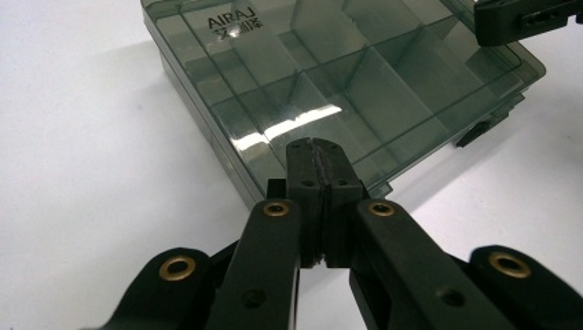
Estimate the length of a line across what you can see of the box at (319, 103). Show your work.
Real size ≈ 19.1 cm
Edge pixels: (184, 103), (517, 103)
Apparent size = 517 - 184 = 333 px
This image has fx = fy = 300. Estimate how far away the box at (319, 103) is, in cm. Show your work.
Depth = focal length · real size / apparent size = 300 · 19.1 / 333 = 17.2 cm
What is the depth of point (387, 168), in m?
0.124
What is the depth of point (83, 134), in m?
0.151
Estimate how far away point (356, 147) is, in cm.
13.1
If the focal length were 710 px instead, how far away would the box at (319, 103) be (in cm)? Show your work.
Depth = focal length · real size / apparent size = 710 · 19.1 / 333 = 40.7 cm
